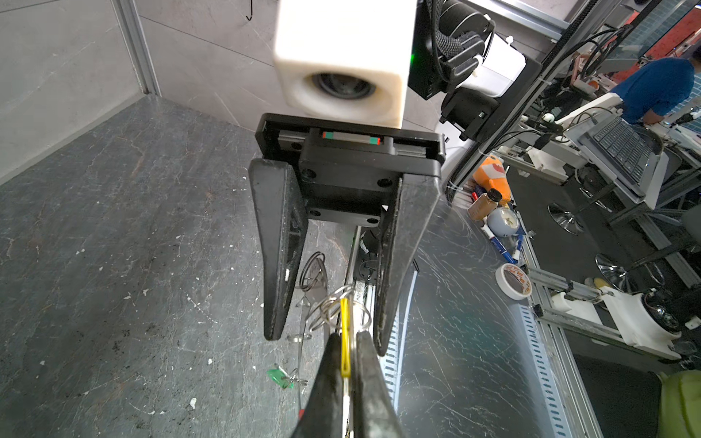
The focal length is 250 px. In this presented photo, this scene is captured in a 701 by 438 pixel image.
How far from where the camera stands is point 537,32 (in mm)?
524

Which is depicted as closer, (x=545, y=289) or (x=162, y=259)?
(x=162, y=259)

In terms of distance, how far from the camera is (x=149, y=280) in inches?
17.73

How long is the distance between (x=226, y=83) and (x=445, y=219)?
77.9 cm

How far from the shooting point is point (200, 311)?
1.459ft

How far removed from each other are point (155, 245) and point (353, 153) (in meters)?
0.546

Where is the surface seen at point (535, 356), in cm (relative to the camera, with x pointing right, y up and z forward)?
(43.4, -32.6, 57.6)

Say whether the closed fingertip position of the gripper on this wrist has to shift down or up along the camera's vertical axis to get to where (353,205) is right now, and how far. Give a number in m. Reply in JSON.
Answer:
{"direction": "up", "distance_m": 0.052}

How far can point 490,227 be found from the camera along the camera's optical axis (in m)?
0.772

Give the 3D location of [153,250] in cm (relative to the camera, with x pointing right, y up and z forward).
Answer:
(-38.8, -8.0, 48.3)

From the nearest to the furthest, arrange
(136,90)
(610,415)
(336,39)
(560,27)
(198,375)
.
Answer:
(336,39) → (198,375) → (560,27) → (610,415) → (136,90)

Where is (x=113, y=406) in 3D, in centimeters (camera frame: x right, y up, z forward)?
(-33.4, -26.3, 34.6)

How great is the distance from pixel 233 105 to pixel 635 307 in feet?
4.233

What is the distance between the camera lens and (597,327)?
0.658 metres

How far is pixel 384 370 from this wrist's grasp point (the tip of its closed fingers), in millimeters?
449

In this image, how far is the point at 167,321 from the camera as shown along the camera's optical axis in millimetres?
421

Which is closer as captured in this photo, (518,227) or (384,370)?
(384,370)

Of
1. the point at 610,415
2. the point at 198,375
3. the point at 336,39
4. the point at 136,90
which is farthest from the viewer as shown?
the point at 136,90

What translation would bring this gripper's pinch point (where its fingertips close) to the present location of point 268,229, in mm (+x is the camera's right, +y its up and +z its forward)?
(-37, 42, 19)

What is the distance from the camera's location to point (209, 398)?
0.379 m

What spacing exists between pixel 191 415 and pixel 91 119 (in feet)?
2.322

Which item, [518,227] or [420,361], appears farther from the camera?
[518,227]

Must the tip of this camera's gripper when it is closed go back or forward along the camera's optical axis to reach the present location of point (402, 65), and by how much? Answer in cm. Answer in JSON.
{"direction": "back", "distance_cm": 3.4}

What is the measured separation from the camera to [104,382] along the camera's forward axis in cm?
35.8

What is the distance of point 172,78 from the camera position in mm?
760

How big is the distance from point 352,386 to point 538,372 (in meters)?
0.713

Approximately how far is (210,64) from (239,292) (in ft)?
2.040
